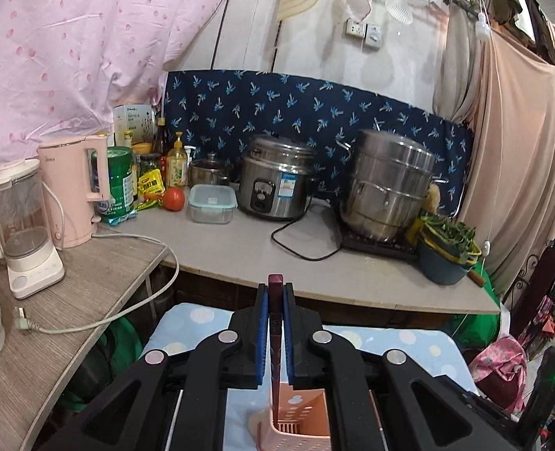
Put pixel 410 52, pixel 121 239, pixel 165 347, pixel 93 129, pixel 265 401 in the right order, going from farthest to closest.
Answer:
pixel 410 52, pixel 93 129, pixel 121 239, pixel 165 347, pixel 265 401

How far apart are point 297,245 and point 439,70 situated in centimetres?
114.8

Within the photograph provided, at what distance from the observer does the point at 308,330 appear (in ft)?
0.278

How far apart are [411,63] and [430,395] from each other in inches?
51.51

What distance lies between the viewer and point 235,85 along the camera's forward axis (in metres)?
0.870

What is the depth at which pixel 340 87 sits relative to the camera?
32.81 inches

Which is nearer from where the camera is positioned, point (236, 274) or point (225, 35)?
point (236, 274)

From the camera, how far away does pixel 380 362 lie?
63 millimetres

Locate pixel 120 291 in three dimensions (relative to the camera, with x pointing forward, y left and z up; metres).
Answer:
(0.354, 0.284, -0.118)

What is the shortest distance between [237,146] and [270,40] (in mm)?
538

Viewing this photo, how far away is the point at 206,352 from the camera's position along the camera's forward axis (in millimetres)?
66

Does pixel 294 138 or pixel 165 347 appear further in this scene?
pixel 294 138

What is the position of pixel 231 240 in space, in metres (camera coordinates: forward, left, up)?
(0.646, 0.124, -0.042)

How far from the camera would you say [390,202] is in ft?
2.073

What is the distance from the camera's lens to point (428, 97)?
0.900 metres

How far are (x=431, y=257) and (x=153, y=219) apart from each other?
85.9 cm

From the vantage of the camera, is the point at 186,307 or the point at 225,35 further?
the point at 225,35

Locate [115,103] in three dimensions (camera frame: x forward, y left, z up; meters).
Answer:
(0.672, 0.615, 0.468)

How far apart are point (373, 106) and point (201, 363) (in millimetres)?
1041

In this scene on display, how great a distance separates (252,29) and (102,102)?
735 mm

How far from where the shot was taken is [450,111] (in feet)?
2.735

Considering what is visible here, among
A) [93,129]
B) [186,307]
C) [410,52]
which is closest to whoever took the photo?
[186,307]

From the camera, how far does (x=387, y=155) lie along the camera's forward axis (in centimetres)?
60.2
